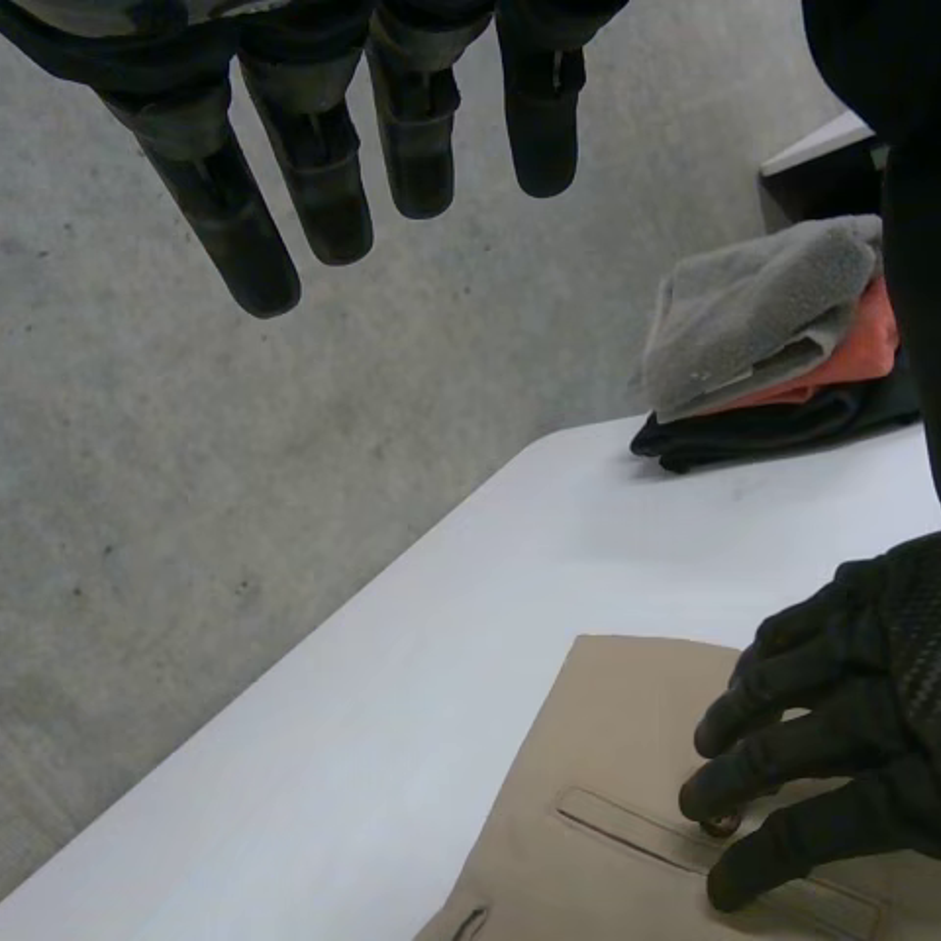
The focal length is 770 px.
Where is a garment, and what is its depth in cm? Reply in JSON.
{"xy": [767, 304], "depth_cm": 56.7}
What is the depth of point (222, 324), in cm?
70.5
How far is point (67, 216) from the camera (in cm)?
61.4
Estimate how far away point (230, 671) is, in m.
0.676
